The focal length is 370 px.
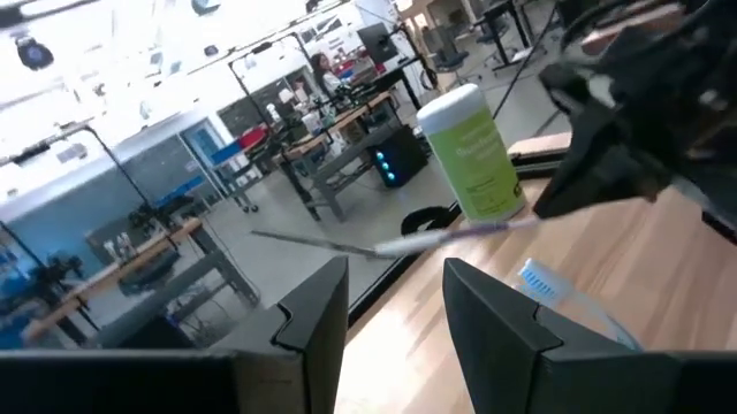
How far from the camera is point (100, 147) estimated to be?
365.7 centimetres

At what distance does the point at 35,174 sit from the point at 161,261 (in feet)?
4.99

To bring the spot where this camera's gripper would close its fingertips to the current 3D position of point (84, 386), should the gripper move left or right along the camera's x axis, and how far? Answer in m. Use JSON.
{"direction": "left", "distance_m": 0.037}

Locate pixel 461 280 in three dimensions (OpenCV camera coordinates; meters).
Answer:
(0.023, 0.018, 0.096)

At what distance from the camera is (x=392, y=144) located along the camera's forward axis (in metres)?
3.26

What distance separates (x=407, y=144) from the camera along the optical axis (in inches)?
131.83

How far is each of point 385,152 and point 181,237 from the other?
1.90 metres

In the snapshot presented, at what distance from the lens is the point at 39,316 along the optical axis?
2.84 metres

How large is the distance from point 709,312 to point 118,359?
43.6cm

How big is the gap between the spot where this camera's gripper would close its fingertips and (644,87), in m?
0.21

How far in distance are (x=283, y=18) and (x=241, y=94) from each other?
100.5cm

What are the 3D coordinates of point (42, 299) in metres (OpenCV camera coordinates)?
(-2.700, 0.737, 3.024)

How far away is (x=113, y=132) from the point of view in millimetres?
3699

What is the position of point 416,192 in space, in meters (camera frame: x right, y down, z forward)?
(0.380, -0.145, 3.117)

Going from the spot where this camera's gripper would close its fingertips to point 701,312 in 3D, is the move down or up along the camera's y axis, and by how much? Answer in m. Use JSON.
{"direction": "down", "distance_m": 0.071}

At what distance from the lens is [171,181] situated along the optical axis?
3950 mm

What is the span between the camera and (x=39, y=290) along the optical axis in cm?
305.7

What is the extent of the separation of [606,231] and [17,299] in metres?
4.04

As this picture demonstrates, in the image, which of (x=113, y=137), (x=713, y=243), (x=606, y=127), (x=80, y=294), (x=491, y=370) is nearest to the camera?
(x=491, y=370)

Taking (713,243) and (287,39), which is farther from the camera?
(287,39)

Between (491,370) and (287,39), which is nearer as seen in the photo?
(491,370)

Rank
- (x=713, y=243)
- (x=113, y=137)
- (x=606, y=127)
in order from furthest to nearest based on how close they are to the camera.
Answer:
(x=113, y=137)
(x=713, y=243)
(x=606, y=127)

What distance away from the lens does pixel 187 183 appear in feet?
13.14

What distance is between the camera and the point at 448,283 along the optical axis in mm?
106

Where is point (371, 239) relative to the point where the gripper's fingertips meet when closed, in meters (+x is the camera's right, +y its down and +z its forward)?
(-0.005, 0.201, 2.644)

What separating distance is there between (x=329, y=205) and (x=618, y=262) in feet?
10.12

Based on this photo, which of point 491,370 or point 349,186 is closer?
point 491,370
